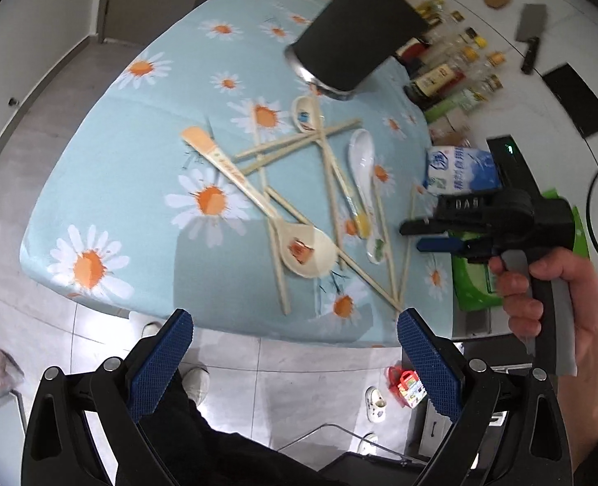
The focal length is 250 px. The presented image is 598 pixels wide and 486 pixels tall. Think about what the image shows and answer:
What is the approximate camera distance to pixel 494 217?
16.0 cm

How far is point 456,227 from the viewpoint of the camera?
0.202m

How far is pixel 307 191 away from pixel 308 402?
1.204 metres

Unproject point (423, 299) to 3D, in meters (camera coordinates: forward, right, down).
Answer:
(0.278, 0.151, 0.069)

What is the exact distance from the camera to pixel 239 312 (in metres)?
0.162

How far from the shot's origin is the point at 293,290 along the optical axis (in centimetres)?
18.8

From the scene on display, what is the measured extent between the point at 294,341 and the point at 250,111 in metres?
0.204

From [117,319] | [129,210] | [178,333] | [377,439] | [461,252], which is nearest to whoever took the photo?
[178,333]

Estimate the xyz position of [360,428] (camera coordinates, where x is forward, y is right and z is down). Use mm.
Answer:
(1196, 372, 1110)

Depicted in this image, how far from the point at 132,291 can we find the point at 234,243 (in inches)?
3.05

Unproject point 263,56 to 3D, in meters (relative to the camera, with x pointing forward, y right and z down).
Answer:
(0.246, -0.043, -0.226)

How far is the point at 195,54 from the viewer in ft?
0.642

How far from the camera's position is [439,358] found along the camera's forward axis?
7.2cm

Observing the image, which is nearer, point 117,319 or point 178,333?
point 178,333

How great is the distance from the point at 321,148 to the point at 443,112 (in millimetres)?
363

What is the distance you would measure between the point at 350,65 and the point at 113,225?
293 mm

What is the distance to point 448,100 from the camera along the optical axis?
0.405 meters

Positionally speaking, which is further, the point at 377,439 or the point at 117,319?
the point at 377,439

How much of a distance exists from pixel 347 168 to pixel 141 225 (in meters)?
0.207

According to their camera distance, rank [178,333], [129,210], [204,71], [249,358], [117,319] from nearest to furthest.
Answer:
[178,333] < [129,210] < [204,71] < [117,319] < [249,358]

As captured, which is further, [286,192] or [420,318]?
[286,192]

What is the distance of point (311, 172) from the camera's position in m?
0.231

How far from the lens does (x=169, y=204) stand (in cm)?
15.5
